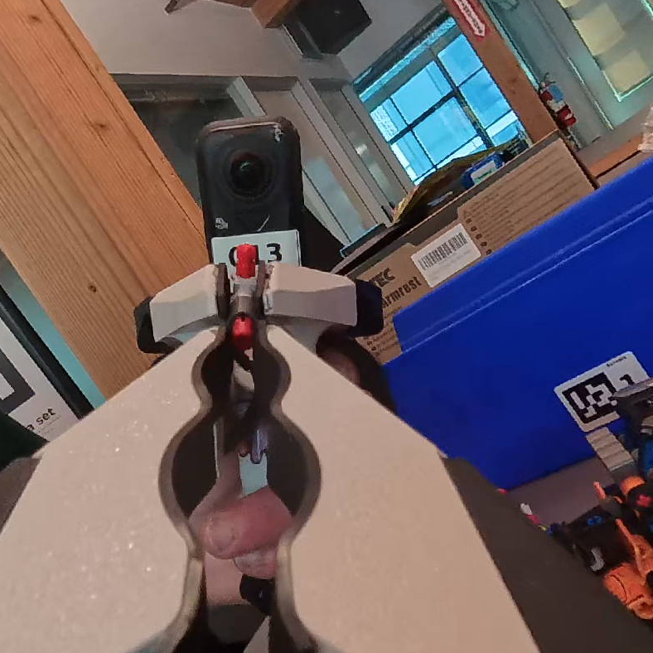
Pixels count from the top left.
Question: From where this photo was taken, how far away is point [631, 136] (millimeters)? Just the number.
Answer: 1772

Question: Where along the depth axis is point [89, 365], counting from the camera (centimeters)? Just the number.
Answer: 78.9

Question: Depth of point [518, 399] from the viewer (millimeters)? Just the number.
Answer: 373

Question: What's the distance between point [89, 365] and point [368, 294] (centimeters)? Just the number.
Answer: 64.3

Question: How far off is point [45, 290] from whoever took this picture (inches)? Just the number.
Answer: 30.6

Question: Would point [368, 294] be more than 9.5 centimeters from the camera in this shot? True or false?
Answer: True

